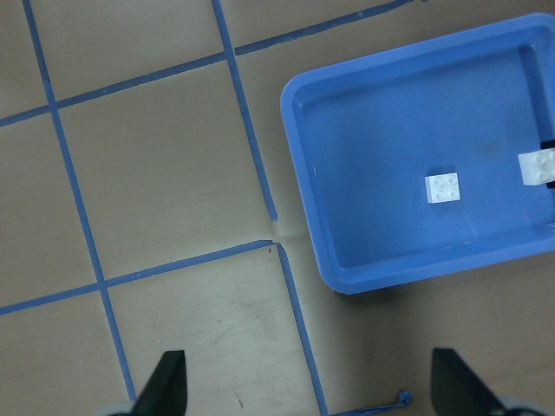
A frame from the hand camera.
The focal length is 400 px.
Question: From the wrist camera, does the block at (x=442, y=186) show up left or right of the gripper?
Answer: Right.

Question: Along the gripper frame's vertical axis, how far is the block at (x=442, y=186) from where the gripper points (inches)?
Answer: Up: 2.0 in.

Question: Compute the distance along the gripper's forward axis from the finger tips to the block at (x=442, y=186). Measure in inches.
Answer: 12.4 in.

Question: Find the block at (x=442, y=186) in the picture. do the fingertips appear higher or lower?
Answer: Lower.

